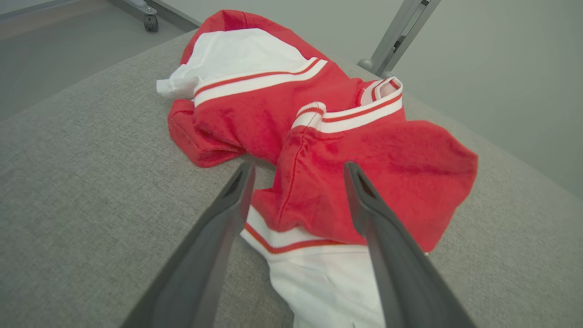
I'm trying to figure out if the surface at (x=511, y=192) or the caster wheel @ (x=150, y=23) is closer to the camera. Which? surface at (x=511, y=192)
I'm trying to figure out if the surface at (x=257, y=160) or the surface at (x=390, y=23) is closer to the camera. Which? surface at (x=257, y=160)
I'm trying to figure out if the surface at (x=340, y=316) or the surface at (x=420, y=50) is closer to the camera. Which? surface at (x=340, y=316)
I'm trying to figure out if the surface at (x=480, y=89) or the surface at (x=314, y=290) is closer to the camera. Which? surface at (x=314, y=290)
